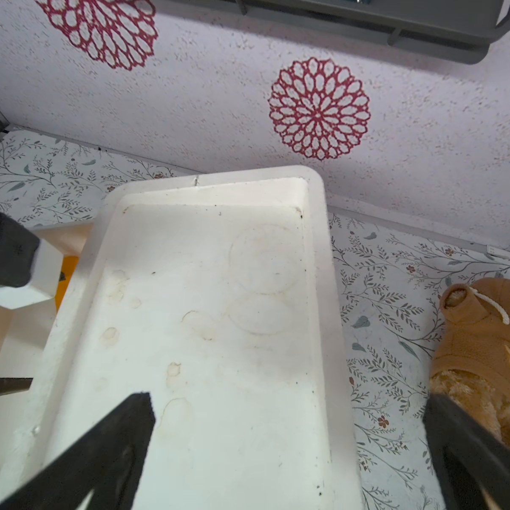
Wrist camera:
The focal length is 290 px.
Prompt: Is the brown teddy at 483,369 leftwards compared to the claw?
Response: no

Prompt: How far is it, along the gripper's heading, from the fingertips to the brown teddy at 483,369? Roughly is fine.
Response: ~195 mm

